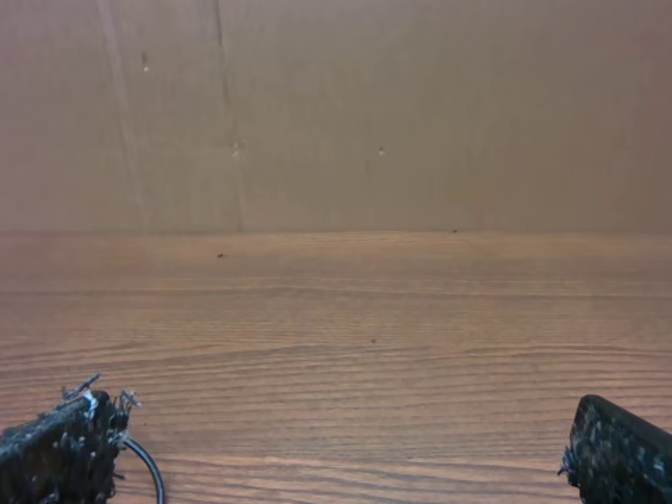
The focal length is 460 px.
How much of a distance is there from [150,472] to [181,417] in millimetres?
47

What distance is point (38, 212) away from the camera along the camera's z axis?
0.66 meters

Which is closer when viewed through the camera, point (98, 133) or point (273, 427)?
point (273, 427)

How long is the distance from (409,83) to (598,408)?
527 millimetres

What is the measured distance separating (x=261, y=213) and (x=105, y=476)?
0.56 m

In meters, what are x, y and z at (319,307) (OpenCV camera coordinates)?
(-0.016, 0.056, 0.467)

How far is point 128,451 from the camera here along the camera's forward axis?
1.035ft

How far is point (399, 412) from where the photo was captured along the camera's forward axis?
0.33m

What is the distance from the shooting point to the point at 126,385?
1.229 feet

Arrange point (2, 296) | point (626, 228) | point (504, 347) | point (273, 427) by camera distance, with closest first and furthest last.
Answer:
point (273, 427) < point (504, 347) < point (2, 296) < point (626, 228)

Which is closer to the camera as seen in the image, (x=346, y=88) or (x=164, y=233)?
(x=346, y=88)

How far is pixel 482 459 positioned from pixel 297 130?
441 mm

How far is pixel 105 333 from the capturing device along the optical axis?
1.446 feet

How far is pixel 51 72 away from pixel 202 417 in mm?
498

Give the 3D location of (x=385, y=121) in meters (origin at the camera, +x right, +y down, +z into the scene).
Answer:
(0.064, -0.167, 0.575)

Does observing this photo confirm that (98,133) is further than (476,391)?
Yes

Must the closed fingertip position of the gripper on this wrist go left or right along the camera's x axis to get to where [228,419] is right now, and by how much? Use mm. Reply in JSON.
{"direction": "left", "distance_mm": 82}

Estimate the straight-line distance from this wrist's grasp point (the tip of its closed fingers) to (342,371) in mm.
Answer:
290

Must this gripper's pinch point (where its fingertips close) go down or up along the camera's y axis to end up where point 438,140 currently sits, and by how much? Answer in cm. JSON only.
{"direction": "up", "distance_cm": 17.8}

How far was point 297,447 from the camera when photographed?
1.025 feet

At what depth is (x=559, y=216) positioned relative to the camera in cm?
61.1

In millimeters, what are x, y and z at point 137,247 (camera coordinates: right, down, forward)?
(-265, -7, 619)

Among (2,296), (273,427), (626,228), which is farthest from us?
(626,228)

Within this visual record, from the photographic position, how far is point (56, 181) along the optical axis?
2.106 ft

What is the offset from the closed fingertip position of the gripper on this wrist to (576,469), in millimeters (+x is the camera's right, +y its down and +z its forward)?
(48, 13, 1)

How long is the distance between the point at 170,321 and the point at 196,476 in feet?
0.63

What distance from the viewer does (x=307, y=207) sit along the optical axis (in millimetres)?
633
